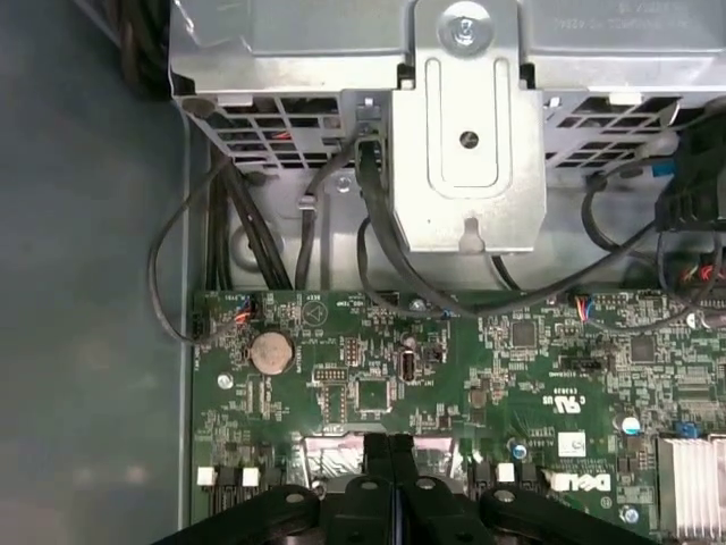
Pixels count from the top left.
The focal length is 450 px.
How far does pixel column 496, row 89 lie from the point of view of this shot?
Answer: 0.143 m
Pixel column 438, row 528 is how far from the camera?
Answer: 0.086 m
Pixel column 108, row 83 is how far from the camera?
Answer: 0.151 m
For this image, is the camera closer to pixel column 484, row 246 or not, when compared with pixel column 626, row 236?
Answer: Yes
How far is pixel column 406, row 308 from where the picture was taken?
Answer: 0.221 m
